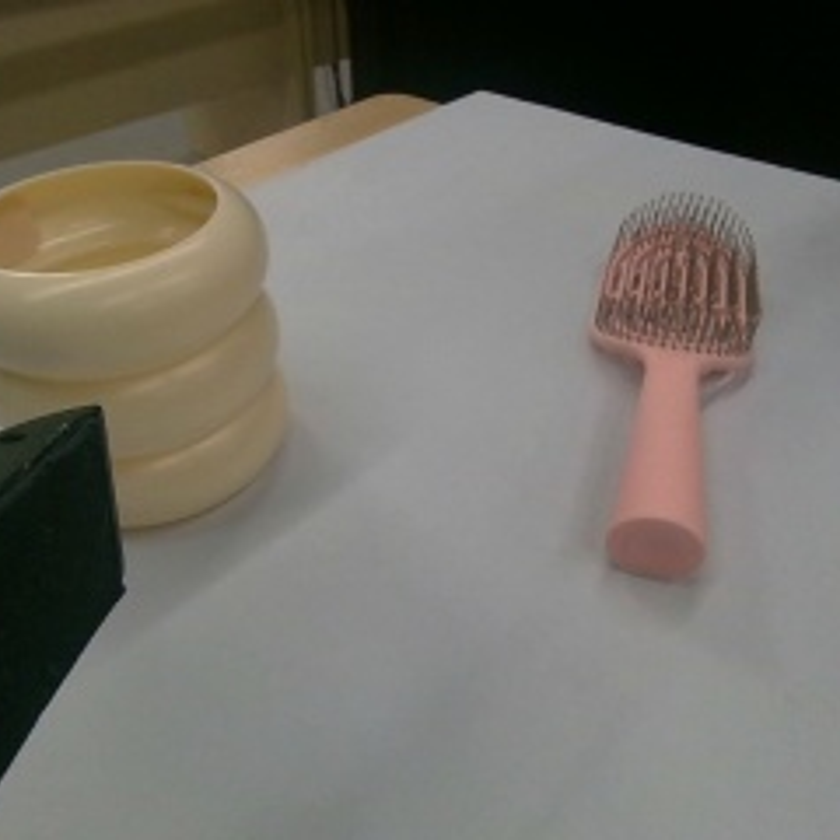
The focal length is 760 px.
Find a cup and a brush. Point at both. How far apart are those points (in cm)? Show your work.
Cup: at (113, 330), depth ≈ 21.7 cm
Brush: at (673, 376), depth ≈ 29.9 cm
Offset in the image plane ≈ 18.9 cm
Depth offset = 29.9 − 21.7 = 8.2 cm
Straight-line distance = √(offset in the image plane² + depth offset²) = √(18.9² + 8.2²) = 20.6 cm
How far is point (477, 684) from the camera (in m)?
0.224
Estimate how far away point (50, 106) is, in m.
1.430
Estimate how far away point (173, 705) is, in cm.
22.0
